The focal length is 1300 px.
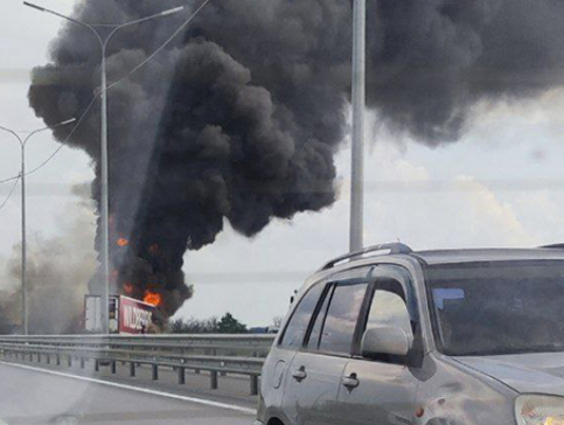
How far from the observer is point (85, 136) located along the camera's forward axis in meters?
44.5

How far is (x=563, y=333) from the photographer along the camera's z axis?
18.4ft

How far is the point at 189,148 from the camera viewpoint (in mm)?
39950

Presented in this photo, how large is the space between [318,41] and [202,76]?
3786mm

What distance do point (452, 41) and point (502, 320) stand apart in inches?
1333

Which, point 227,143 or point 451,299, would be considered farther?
point 227,143

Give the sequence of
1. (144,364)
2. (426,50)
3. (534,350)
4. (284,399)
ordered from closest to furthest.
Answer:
(534,350)
(284,399)
(144,364)
(426,50)

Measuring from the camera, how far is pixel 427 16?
127ft

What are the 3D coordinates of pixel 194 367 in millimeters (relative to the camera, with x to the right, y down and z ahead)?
(-1469, 2599, 21699)

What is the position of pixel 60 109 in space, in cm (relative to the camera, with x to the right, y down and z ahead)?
(-825, -385, 4799)

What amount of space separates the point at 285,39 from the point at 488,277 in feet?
111

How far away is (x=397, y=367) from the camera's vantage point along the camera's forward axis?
18.5 ft

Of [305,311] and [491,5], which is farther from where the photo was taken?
[491,5]

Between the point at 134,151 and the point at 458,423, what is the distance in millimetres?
37485

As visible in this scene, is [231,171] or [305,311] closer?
[305,311]

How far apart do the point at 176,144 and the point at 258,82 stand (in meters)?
3.20

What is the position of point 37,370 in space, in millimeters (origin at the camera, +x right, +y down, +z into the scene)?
(-6079, 3945, 31990)

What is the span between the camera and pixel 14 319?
6569 centimetres

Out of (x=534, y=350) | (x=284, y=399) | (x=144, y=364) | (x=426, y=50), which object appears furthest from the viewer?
(x=426, y=50)

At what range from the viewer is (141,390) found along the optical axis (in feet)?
70.1

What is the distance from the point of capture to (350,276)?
6.74m

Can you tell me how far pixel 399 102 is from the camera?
36.1 meters

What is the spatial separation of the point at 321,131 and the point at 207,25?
4.95m
